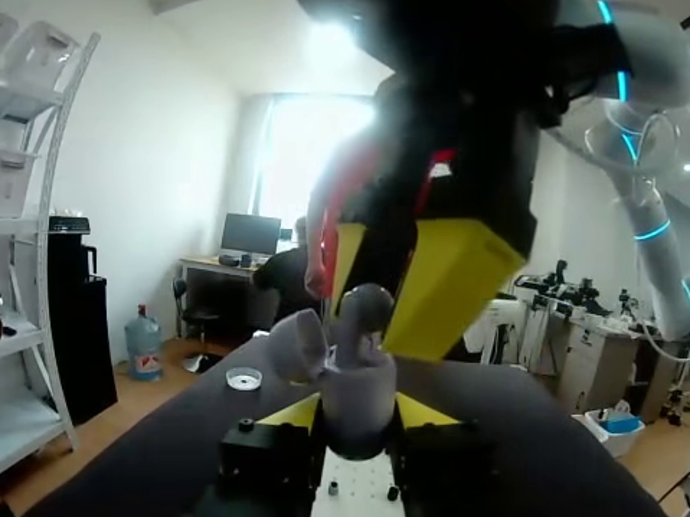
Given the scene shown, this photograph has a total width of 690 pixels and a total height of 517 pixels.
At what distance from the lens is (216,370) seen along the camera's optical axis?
1.584 ft

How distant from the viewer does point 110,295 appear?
1.542 m

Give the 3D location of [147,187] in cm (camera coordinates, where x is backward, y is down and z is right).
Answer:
(-177.7, -52.3, -139.1)

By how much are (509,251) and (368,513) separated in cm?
27.5

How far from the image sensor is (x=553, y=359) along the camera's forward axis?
1743 mm

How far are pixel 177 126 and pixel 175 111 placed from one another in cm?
12.3

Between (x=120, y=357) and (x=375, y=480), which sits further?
(x=120, y=357)

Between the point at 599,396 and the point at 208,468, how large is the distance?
6.521 ft

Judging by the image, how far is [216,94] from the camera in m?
2.260

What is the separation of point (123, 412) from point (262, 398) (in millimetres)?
1417

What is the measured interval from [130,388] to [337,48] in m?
2.785

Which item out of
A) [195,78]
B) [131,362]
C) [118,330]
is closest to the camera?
[131,362]

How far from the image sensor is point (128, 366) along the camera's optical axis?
1549 millimetres

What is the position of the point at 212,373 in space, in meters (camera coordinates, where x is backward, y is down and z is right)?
(-0.468, 0.197, -0.235)

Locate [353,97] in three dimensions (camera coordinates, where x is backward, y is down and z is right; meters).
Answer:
(-2.708, -1.604, 0.072)

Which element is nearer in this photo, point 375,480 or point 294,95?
point 375,480

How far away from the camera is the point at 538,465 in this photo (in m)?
0.264

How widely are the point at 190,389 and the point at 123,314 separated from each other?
1.831 meters

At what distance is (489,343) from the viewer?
116.1 cm

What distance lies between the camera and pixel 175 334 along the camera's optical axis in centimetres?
226.5

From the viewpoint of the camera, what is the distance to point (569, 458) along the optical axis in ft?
0.861

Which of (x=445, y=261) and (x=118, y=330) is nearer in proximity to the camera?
(x=445, y=261)

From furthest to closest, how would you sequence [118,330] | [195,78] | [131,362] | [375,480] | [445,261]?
[195,78]
[118,330]
[131,362]
[375,480]
[445,261]
